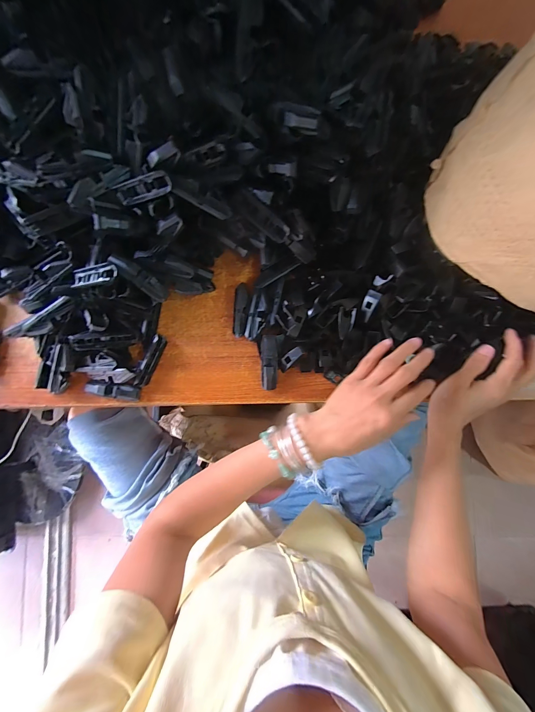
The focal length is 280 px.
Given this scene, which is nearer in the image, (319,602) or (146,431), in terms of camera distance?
(319,602)

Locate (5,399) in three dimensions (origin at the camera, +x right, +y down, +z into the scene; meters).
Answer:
(-0.366, 0.061, 0.396)

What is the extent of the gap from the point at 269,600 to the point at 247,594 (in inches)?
0.68

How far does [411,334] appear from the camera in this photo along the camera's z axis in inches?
14.49

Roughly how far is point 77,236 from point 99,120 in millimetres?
122

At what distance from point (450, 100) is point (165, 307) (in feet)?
1.562

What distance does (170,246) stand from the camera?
1.151 ft

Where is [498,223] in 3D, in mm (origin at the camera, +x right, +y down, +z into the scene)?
(219, -126, 269)

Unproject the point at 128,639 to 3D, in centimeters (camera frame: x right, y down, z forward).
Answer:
(-9.4, 19.1, 19.1)

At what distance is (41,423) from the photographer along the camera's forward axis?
0.924 meters

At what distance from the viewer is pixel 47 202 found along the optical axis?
12.80 inches

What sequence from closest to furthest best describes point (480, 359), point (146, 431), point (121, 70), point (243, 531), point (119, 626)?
1. point (119, 626)
2. point (121, 70)
3. point (480, 359)
4. point (243, 531)
5. point (146, 431)

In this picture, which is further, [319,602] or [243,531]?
[243,531]

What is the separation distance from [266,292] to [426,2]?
48.7 cm

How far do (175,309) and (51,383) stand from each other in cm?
18.5

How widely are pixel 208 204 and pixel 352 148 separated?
0.557 ft

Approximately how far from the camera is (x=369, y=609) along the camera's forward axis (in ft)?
0.769

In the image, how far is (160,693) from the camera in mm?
160

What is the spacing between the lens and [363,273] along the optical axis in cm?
37.1

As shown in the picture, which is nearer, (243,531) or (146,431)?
(243,531)

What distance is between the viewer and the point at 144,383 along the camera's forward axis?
0.387m

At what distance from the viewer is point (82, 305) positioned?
356 millimetres

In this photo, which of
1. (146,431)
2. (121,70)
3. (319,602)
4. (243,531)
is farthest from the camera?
(146,431)
